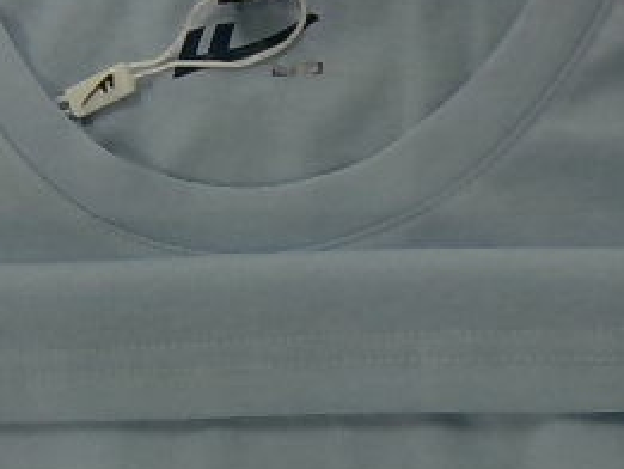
Say the depth of the surface at column 139, row 326.
0.287 meters, roughly.
So how far is the ribbed collar near column 335, row 216 from the neck label near column 230, row 39?
approx 0.054 meters
is the ribbed collar near column 335, row 216 closer than 0.13 meters to the camera
No.
